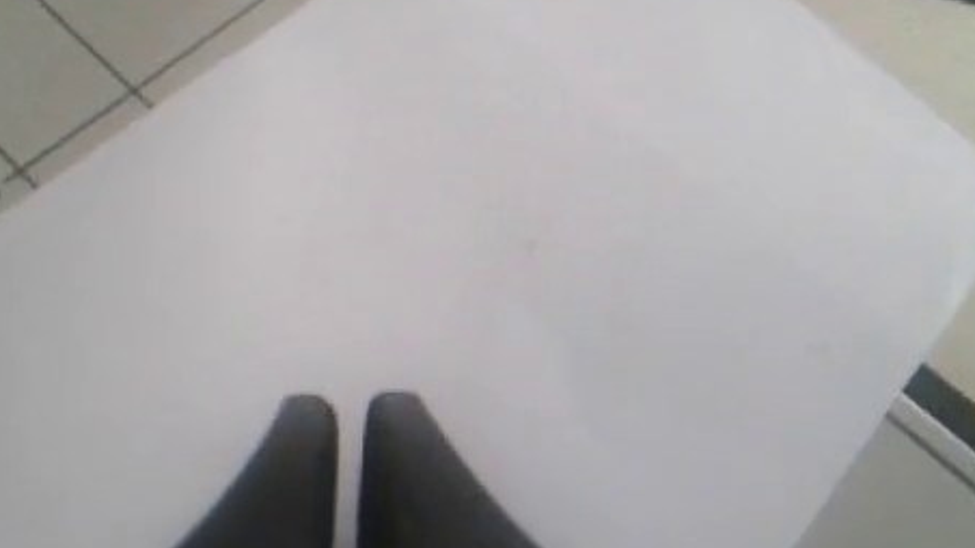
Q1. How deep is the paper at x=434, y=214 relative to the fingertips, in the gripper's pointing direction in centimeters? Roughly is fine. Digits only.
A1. 5

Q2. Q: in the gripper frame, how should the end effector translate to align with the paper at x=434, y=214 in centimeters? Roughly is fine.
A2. right by 1; up by 2

